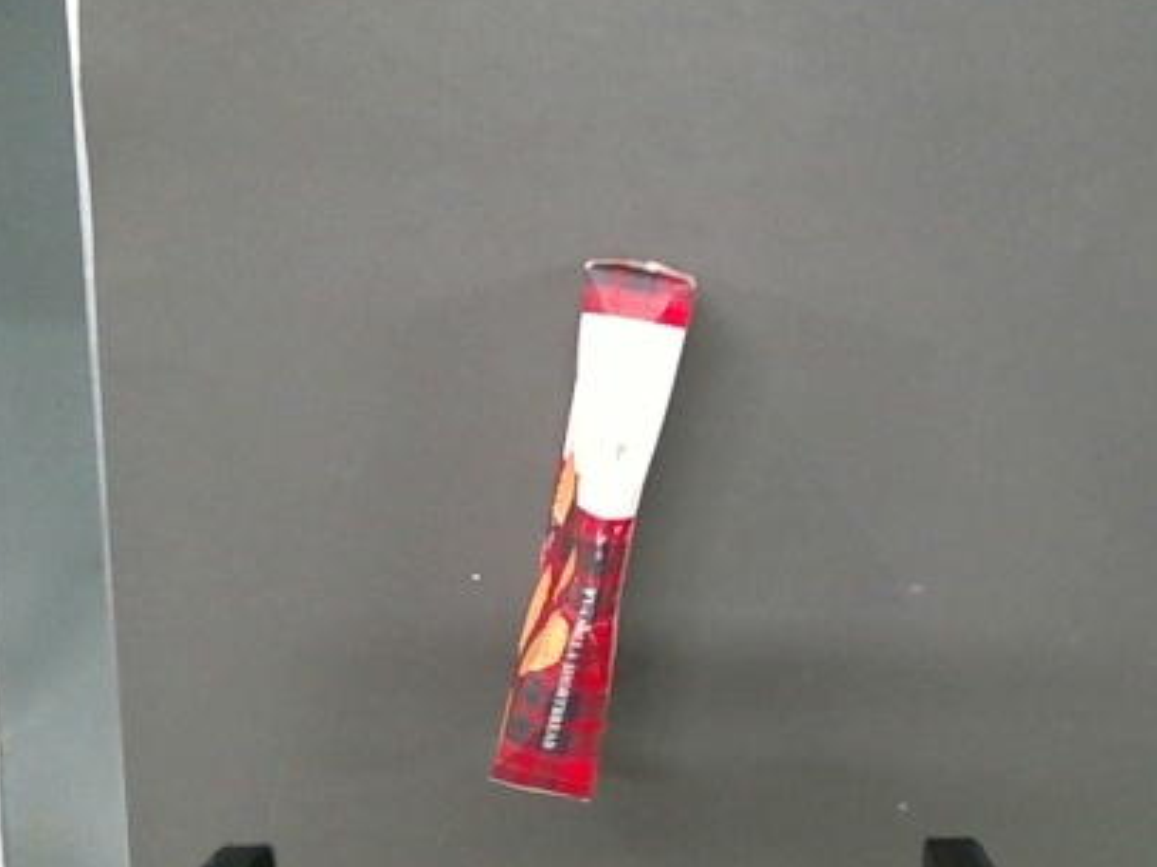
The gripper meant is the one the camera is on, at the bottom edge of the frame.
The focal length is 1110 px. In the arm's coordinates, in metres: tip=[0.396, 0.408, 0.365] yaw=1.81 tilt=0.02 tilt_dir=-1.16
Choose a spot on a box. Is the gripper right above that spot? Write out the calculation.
Box: at (595, 530)
Going straight down, the gripper lands at: (661, 478)
Gap right in the image: about -0.022 m
Gap up in the image: about -0.003 m
Image right, in the arm's axes = (cos(yaw), sin(yaw)) = (cos(1.81), sin(1.81)) = (-0.237, 0.972)
Image up, in the arm's axes = (-sin(yaw), cos(yaw)) = (-0.972, -0.237)
Move = gap right * image right + gap up * image up = -0.022 * (-0.237, 0.972) + (-0.003) * (-0.972, -0.237) = (0.008, -0.021) m
Goal = tip + move = (0.396, 0.408) + (0.008, -0.021) = (0.404, 0.387) m
Length of the move = sqrt(0.008^2 + (-0.021)^2) = 0.022 m
Lined up (within 0.02 m)? 0.022 >= 0.02, so no
